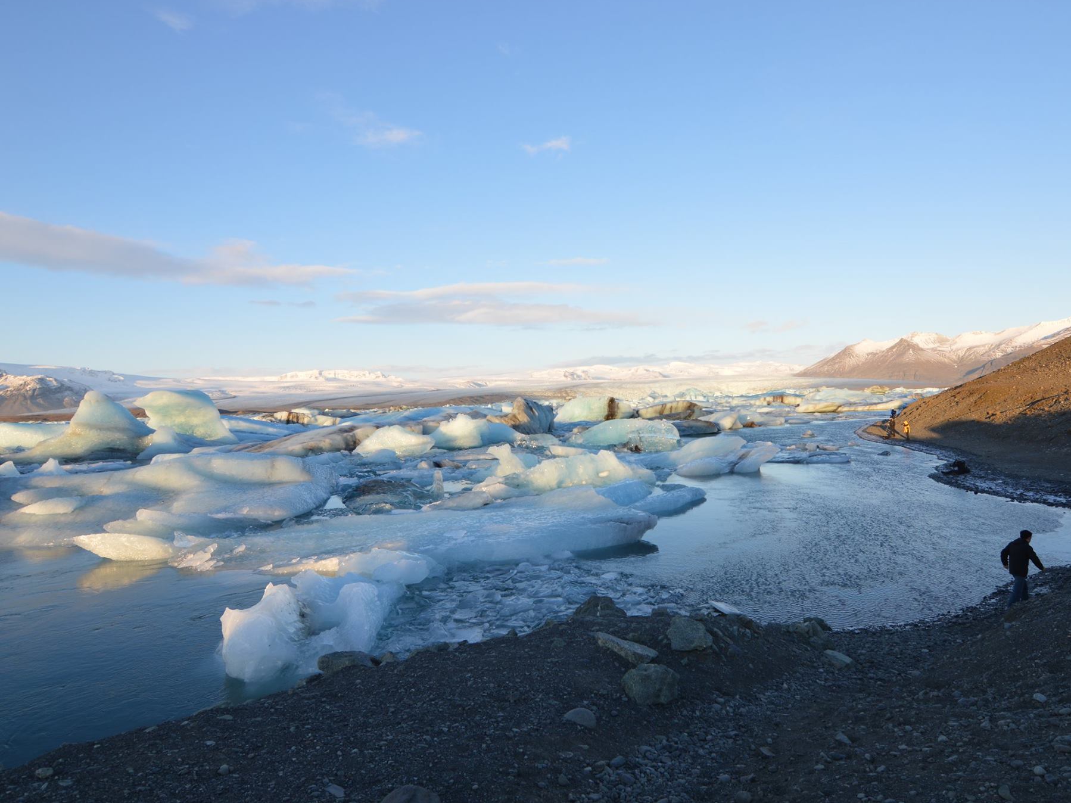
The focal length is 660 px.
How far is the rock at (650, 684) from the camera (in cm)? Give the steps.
Edges: (621, 682), (678, 682)
Actual span ≈ 36.2 cm
Span in pixels = 678 - 621 = 57 px
Distance from the camera = focal length × actual span / span in pixels = 660 × 36.2 / 57 = 419.2 cm
